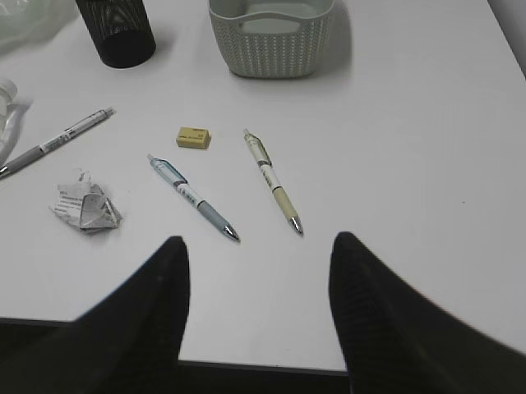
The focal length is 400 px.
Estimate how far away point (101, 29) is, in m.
0.508
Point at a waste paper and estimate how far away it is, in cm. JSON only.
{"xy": [85, 208], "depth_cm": 37.3}
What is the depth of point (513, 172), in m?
0.408
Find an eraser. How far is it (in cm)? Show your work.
Location: (193, 136)
Opposite edges: (177, 136), (210, 140)
Size in pixels = √((210 - 177)² + (140 - 136)²) = 33 px
Physical size ≈ 3.7 cm
Depth = focal length · physical size / size in pixels = 400 · 3.7 / 33 = 44.8 cm
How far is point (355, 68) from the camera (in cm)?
52.1
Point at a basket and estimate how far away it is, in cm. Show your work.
Location: (270, 37)
Opposite edges: (216, 39), (331, 39)
Size in pixels = 331 - 216 = 115 px
Physical size ≈ 13.7 cm
Depth = focal length · physical size / size in pixels = 400 · 13.7 / 115 = 47.7 cm
